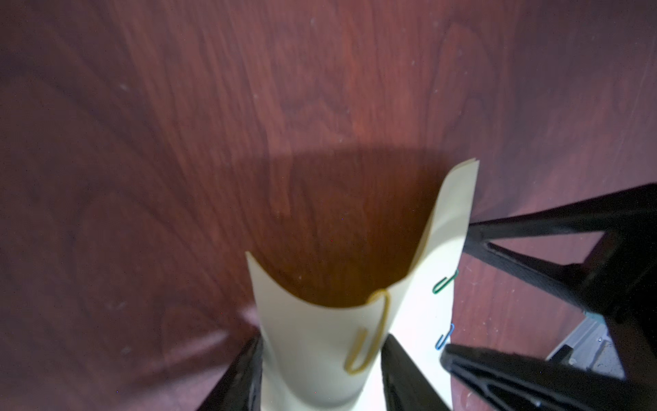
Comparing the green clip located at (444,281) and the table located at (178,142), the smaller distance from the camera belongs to the table.
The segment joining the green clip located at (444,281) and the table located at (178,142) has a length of 142 mm.
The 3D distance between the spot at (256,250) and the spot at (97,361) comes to 55 mm.
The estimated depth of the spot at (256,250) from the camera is 82 mm.
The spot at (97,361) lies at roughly 70 mm from the camera.
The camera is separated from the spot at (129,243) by 64 mm.
